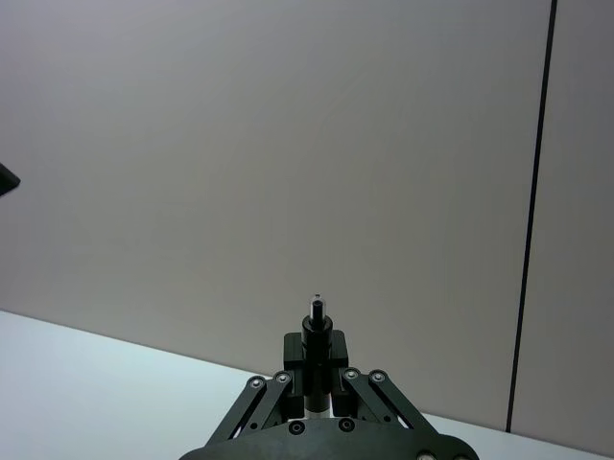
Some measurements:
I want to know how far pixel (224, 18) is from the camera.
approximately 16.7 in
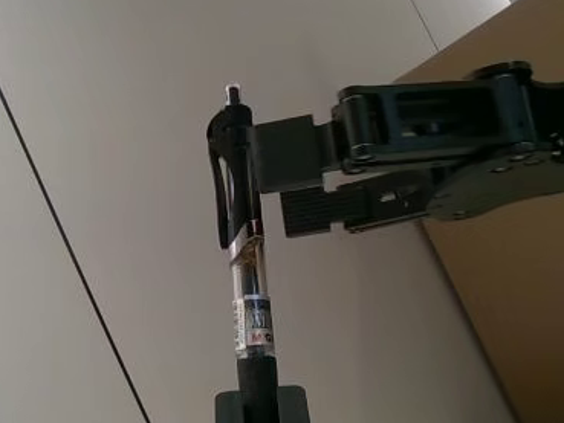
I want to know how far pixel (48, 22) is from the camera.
approximately 24.1 in
